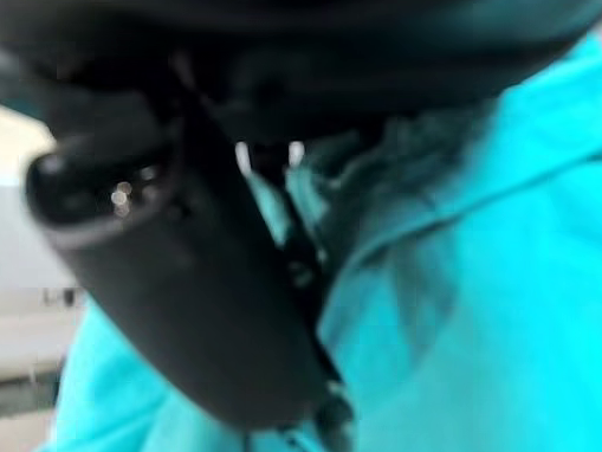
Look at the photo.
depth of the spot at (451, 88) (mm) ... 76
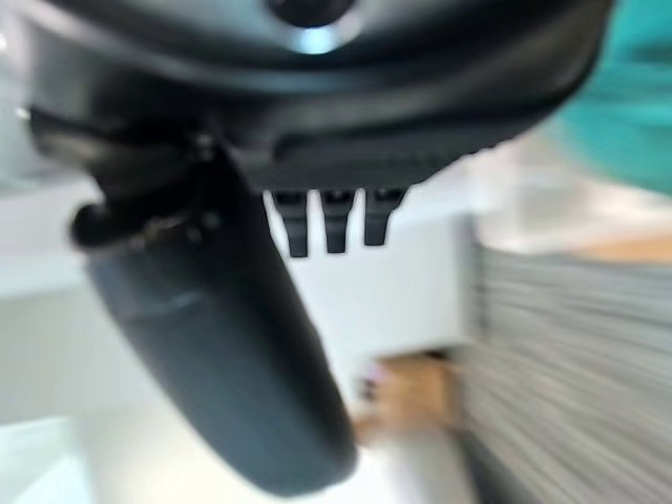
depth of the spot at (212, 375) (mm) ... 73
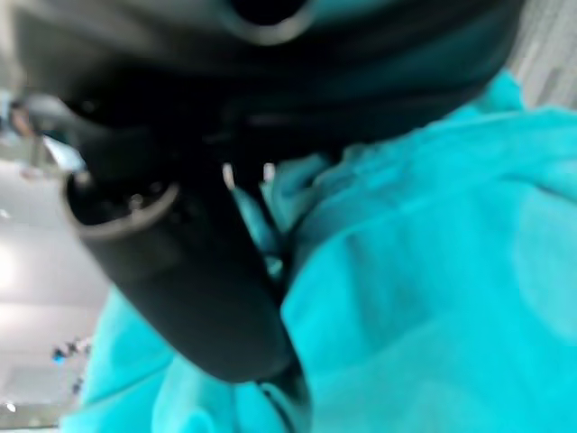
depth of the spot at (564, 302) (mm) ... 72
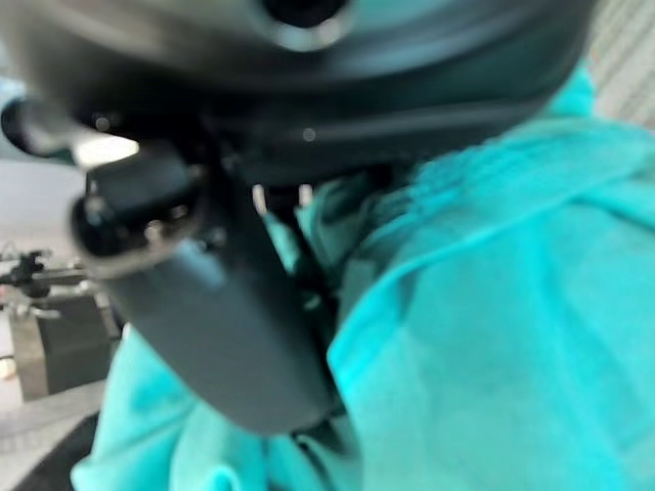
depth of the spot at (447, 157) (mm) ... 97
